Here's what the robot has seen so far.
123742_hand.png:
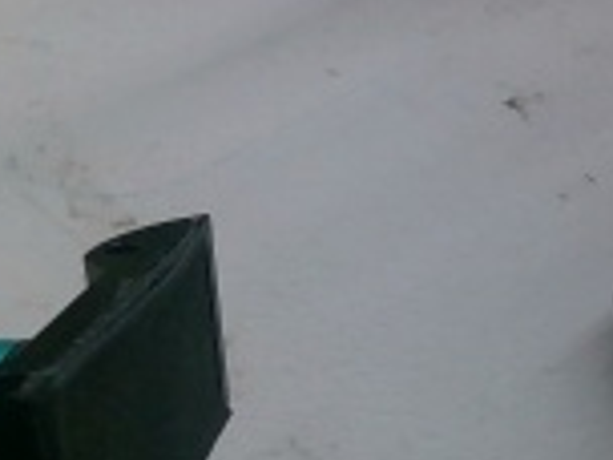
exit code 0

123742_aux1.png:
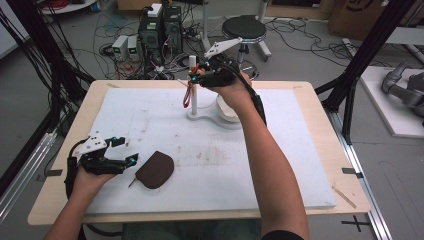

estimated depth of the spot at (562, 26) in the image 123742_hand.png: 292 mm
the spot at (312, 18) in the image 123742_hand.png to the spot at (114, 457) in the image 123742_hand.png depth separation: 229 mm
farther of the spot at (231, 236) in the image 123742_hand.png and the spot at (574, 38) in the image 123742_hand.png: The spot at (574, 38) in the image 123742_hand.png
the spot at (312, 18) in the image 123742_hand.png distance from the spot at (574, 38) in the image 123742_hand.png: 90 mm
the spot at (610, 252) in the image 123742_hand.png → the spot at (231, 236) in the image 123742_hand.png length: 95 mm
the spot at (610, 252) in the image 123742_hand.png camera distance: 208 mm
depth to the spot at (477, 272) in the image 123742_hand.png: 207 mm
